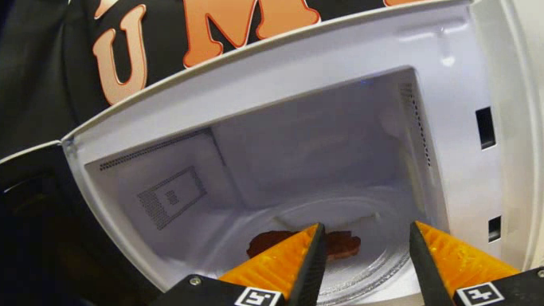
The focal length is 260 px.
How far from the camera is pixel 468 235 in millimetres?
106

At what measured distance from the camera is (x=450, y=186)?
0.101 metres

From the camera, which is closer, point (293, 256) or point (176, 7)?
point (293, 256)

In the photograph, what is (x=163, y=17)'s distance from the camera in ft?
1.827

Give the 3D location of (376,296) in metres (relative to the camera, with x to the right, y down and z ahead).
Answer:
(0.070, 0.141, 0.168)

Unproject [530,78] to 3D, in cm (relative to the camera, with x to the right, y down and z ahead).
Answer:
(9.4, -2.9, 5.3)

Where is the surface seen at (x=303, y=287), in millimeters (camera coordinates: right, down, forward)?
(7, 63, 91)

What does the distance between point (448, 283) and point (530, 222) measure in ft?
0.200

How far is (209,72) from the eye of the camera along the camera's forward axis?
0.389ft

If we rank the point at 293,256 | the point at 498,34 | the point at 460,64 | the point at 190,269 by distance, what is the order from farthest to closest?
the point at 190,269 → the point at 293,256 → the point at 460,64 → the point at 498,34

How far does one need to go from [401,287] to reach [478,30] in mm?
214

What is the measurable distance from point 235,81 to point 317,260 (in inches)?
4.25

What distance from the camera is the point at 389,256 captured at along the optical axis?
0.202 metres

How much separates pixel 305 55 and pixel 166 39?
62.5 centimetres

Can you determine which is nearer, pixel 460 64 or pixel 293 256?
pixel 460 64

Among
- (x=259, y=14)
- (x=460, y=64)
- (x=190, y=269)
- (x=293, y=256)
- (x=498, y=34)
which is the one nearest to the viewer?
(x=498, y=34)

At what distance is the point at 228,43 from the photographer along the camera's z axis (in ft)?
1.736

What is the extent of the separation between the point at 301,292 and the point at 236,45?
21.91 inches

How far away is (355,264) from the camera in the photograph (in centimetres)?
21.6

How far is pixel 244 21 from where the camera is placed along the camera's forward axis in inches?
19.86

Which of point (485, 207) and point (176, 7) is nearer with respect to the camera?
point (485, 207)

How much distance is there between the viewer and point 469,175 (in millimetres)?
95

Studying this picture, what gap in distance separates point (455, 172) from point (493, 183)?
0.025 meters
